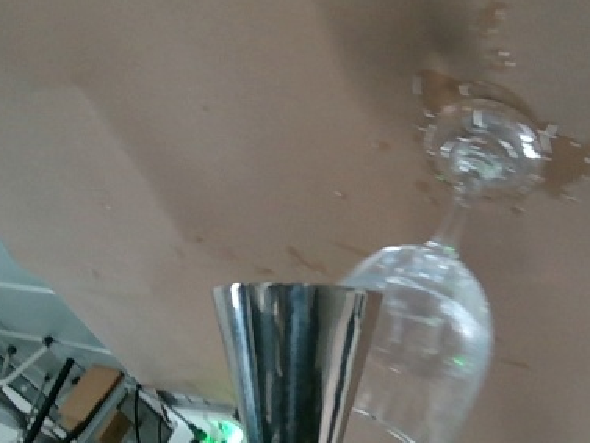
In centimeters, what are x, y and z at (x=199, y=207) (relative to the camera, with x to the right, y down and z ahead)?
(-7.9, -1.1, 51.9)

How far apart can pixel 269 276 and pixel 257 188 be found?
4.27 inches

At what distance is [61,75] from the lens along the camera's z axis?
48.0 cm

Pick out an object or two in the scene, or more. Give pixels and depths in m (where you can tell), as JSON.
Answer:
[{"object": "glass", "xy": [432, 348]}, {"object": "cup", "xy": [291, 371], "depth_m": 0.125}]

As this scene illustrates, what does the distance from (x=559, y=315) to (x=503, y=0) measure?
22.6cm

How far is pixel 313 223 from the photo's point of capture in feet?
1.519

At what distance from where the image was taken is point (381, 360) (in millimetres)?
279

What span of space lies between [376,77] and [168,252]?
32.0 cm

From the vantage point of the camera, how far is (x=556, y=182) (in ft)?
1.112

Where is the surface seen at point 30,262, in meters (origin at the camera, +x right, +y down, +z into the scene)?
(-0.326, 0.052, 0.769)

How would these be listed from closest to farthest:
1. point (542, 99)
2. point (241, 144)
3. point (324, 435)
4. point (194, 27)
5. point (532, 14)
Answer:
1. point (324, 435)
2. point (532, 14)
3. point (542, 99)
4. point (194, 27)
5. point (241, 144)

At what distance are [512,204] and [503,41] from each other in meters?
0.105

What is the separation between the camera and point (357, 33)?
33.5 cm

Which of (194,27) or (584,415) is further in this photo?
(584,415)

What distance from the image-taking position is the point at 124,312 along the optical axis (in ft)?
2.454

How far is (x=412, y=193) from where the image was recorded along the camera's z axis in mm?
396

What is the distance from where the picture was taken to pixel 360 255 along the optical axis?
1.535 ft
